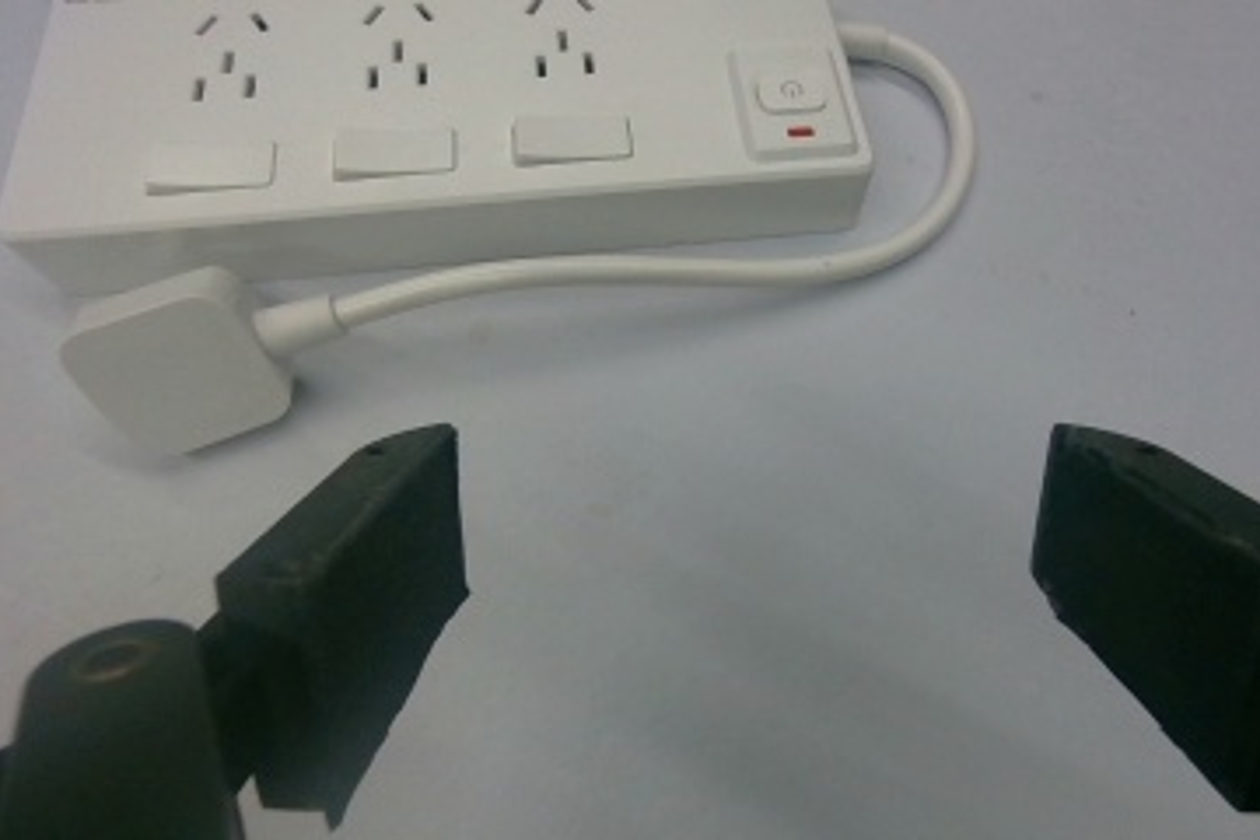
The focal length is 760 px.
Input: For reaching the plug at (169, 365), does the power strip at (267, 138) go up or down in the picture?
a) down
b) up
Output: a
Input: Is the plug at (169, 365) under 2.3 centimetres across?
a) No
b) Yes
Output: a
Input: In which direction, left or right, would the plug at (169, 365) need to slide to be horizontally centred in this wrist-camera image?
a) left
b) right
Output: b
